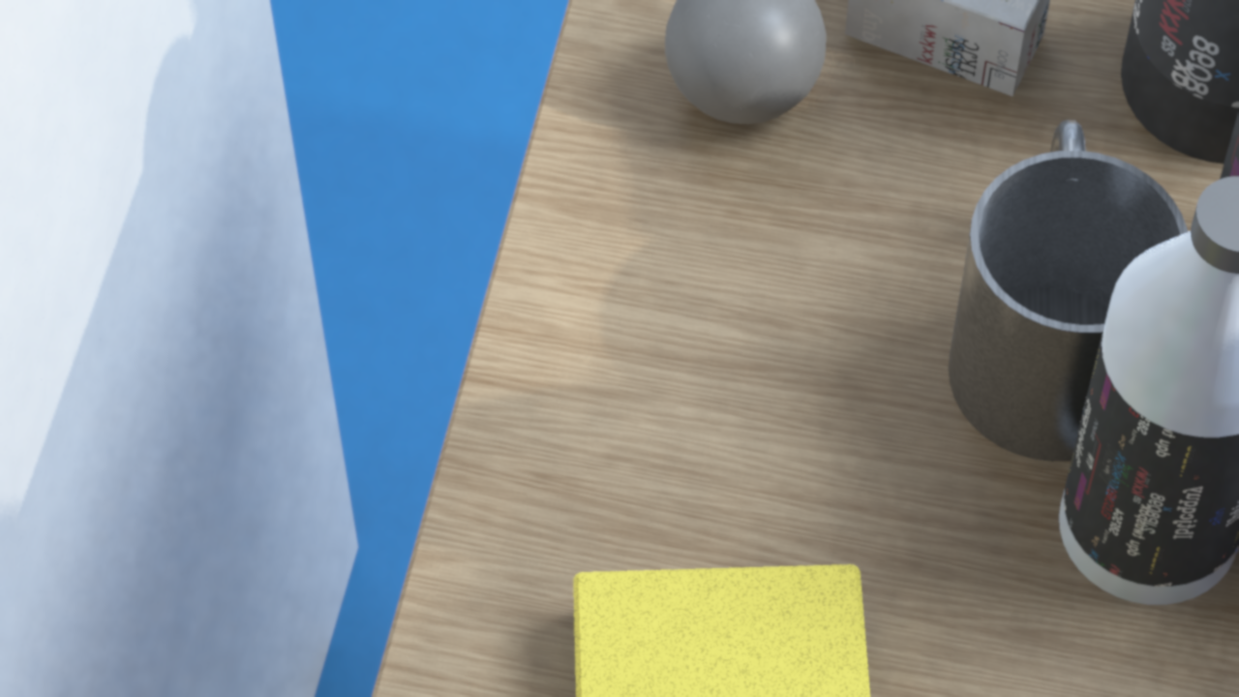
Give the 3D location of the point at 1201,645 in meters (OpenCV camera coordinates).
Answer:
(0.220, 0.112, 1.158)

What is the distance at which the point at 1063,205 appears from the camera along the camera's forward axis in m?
1.188

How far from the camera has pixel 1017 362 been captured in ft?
3.771

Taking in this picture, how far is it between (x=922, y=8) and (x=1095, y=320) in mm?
151

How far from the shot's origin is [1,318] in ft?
4.145

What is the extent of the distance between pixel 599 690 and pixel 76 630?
0.429 m

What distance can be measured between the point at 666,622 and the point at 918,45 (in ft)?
0.994

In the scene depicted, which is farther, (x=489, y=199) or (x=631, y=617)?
(x=489, y=199)

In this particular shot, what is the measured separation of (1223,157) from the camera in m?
1.270

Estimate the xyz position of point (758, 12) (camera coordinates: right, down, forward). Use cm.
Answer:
(5.6, -13.5, 123.5)

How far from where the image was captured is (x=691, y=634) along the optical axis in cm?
112.4

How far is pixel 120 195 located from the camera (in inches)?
55.18

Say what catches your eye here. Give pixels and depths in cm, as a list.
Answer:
- mug (1055, 271): 122.7 cm

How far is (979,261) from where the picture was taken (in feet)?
3.725

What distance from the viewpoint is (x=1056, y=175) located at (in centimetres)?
117.0

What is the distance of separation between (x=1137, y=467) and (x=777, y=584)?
0.462ft

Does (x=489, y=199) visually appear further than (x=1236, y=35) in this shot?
Yes

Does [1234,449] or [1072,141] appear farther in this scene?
[1072,141]
